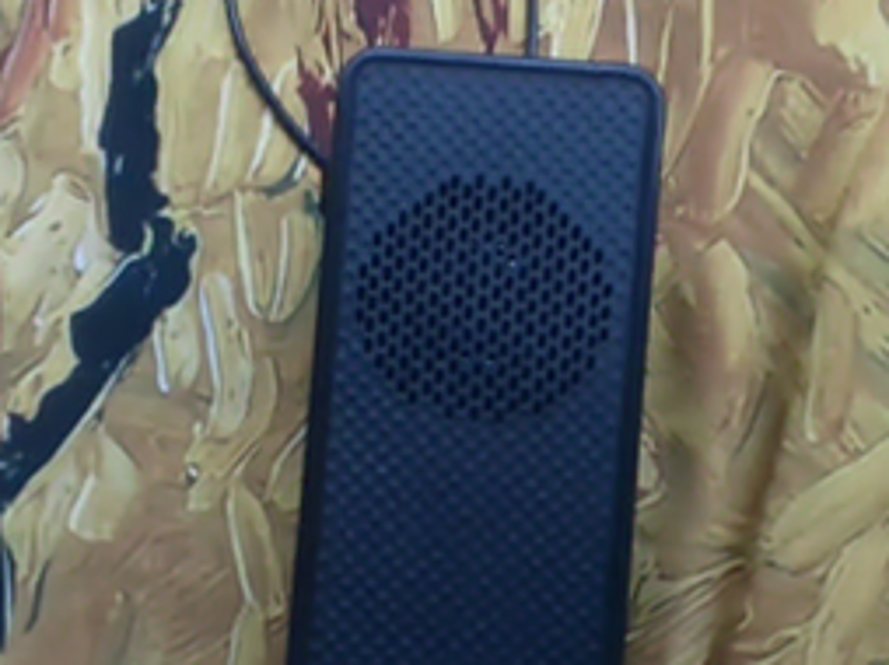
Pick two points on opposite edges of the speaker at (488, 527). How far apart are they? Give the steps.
True size ≈ 5.6 cm
Opposite edges: (303, 514), (628, 538)
Apparent size = √((628 - 303)² + (538 - 514)²) = 326 px
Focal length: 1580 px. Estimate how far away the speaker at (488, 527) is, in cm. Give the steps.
Distance = focal length · true size / apparent size = 1580 · 5.6 / 326 = 27.1 cm
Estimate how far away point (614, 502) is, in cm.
27.3
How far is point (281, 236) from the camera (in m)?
0.33
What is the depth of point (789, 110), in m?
0.34
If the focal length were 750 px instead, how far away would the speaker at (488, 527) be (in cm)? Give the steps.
Distance = focal length · true size / apparent size = 750 · 5.6 / 326 = 12.9 cm
